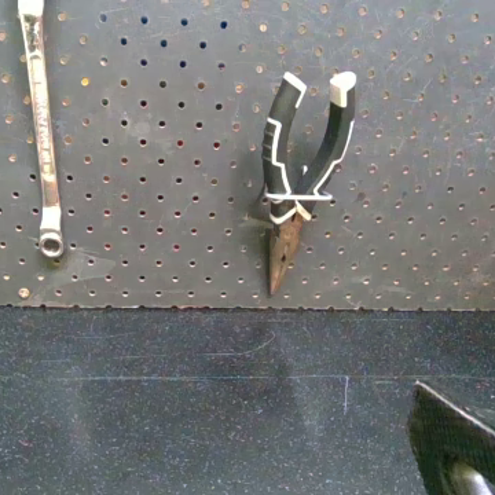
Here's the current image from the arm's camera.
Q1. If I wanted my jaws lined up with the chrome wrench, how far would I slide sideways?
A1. left by 110 millimetres

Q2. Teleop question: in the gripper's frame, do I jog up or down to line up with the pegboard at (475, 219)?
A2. down

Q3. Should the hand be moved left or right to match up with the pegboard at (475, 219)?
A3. right

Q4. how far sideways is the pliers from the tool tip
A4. right by 69 millimetres

